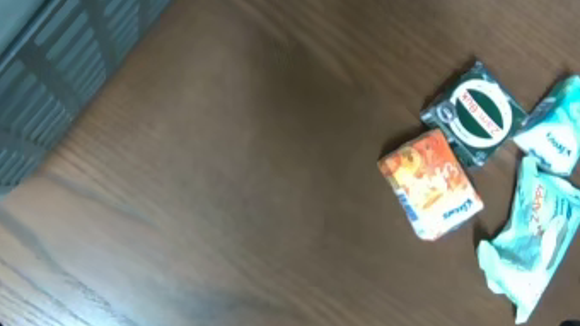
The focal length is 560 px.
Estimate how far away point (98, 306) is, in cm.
41.2
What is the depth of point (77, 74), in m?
0.30
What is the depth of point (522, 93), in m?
0.48
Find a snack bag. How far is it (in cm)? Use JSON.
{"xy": [521, 256], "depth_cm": 44.1}
